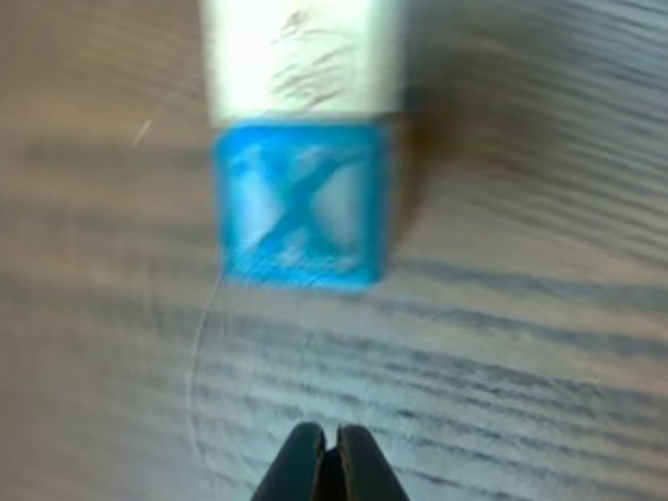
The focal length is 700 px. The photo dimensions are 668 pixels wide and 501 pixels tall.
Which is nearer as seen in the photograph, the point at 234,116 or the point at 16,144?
the point at 234,116

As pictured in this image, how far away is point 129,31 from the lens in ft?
0.513

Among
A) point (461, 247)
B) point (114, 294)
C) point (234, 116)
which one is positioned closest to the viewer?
point (234, 116)

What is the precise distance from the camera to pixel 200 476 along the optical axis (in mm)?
183

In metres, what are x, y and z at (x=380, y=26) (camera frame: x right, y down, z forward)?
(0.008, -0.038, 0.115)

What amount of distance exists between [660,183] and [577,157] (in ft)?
0.056

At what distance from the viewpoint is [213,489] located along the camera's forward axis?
7.21 inches

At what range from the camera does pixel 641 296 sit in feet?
0.480

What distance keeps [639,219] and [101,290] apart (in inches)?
4.98

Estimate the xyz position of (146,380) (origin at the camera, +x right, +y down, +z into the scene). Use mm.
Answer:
(-48, 33, 179)

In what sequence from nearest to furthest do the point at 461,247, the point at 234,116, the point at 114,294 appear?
the point at 234,116
the point at 461,247
the point at 114,294

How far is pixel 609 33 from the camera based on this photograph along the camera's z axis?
0.442 feet

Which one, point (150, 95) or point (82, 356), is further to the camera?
point (82, 356)

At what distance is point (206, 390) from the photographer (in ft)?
0.577

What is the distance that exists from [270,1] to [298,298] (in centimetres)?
7.1

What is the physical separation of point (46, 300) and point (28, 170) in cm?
3.4

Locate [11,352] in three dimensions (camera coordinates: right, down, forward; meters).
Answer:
(-0.086, 0.027, 0.186)

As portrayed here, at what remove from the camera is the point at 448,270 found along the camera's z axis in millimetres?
154

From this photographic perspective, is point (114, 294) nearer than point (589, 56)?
No

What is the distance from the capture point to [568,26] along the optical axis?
5.35 inches

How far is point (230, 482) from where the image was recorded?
0.595 feet
